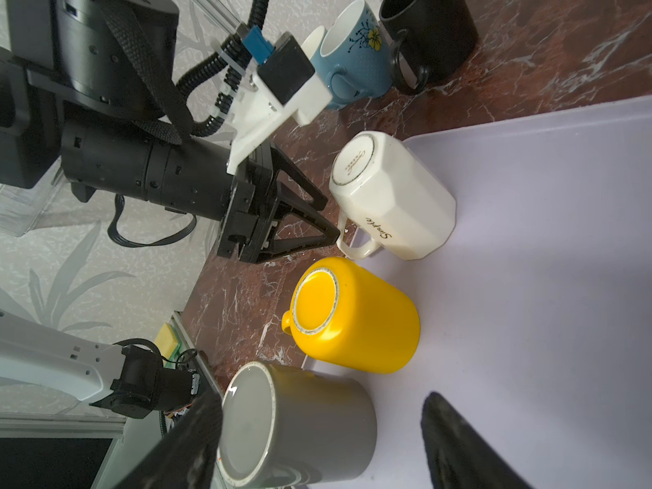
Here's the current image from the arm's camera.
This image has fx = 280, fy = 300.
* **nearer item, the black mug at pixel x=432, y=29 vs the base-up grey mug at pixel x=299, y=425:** the base-up grey mug
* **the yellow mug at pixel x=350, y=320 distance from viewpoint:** 19.6 cm
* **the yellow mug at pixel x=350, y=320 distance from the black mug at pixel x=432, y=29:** 31.7 cm
